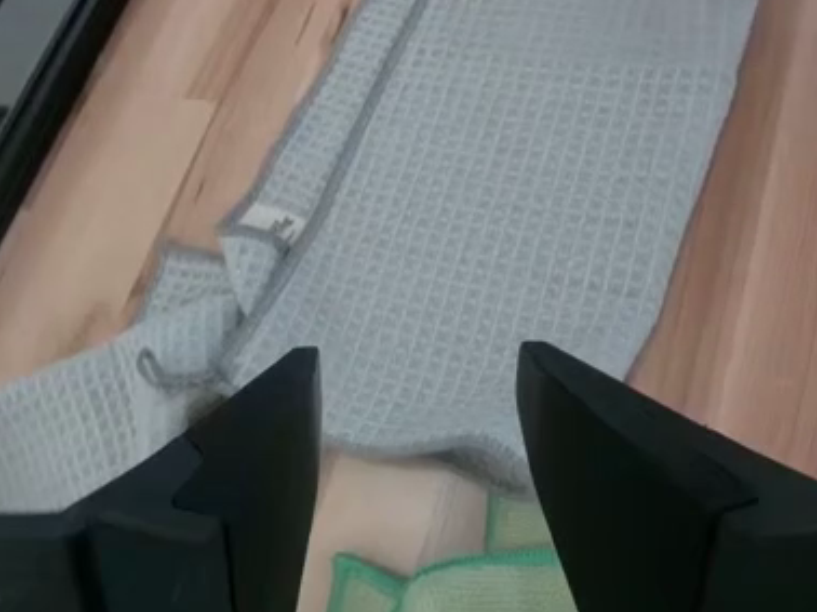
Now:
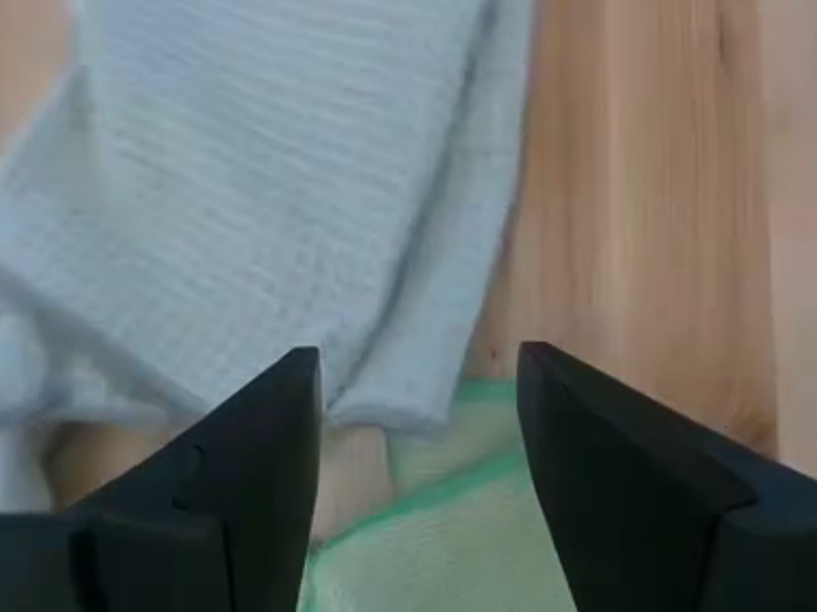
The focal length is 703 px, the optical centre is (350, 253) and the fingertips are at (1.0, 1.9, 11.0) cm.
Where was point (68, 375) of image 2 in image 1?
[236, 359]
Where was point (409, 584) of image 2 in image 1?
out of view
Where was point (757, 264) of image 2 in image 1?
out of view
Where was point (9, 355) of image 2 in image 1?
[196, 332]
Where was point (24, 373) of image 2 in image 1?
[206, 348]
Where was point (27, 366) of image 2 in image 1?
[209, 344]
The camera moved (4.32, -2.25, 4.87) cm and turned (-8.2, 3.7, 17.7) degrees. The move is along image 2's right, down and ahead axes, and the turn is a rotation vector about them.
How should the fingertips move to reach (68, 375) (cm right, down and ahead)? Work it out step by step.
Match in image 1: (236, 359)
Lens distortion: small
Corrected for the turn = (236, 359) rotated by (8.2, -3.7, -17.7) degrees = (214, 296)
Disparity in x = 214 - 68 = 146 px
Pixels from centre = 214 - 350 = -136 px
Depth = (focal length * move right - pixels from centre * move ahead) / disparity = (703 * 4.32 - (-136) * 4.87) / 146 = (3036.96 - (-662.32)) / 146 = 3699.28 / 146 = 25.3 cm
Right of the camera = (x - centre x) * depth / focal length = (68 - 350) * 25.3 / 703 = -10.1 cm
Down from the camera = (y - centre y) * depth / focal length = (375 - 253) * 25.3 / 703 = 4.4 cm
Offset = (right, down, depth) - fingertips = (-10.1, 4.4, 25.3) - (1.0, 1.9, 11.0) = (-11.1, 2.5, 14.3) cm
Would the fingertips close on that exact spot? no
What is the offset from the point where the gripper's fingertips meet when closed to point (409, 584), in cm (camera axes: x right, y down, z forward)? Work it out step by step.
Match in image 1: out of view, so can't triangulate
Depth ~ 19.8 cm
Right of the camera = (x - centre x) * depth / focal length = (409 - 350) * 19.8 / 703 = 1.7 cm
Down from the camera = (y - centre y) * depth / focal length = (584 - 253) * 19.8 / 703 = 9.3 cm
Offset = (right, down, depth) - fingertips = (1.7, 9.3, 19.8) - (1.0, 1.9, 11.0) = (0.7, 7.4, 8.8) cm
Would the fingertips close on that exact spot? no
